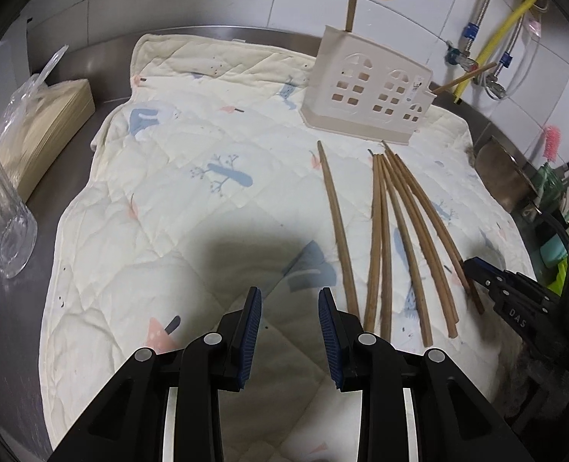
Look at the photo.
Q: If I'm looking through this camera, how far away is pixel (301,166), in cm? Leave out the unit.
A: 24.0
Q: Which of the two, pixel (143,355) or pixel (277,218), is further from the camera?
A: pixel (277,218)
Q: Pixel (417,101) or pixel (439,289), which one's closer?
A: pixel (439,289)
Q: How far is pixel (378,415) from me, looking through this camera, in cm? Leave out the unit.
A: 4.3
Q: Need depth of pixel (408,268) from the camera. [cm] Leave out the unit.
A: 19.0
Q: Say how far pixel (378,415) is from pixel (439,289). [cm] Leave out the unit.
A: 18.0
Q: How far would I have to move to get from pixel (301,166) to pixel (143,355) in a straight line, in cm? Leave out the unit.
A: 22.0
Q: Can you estimate how far pixel (277,218) is from pixel (417,101), in cm? Leave out the unit.
A: 28.2
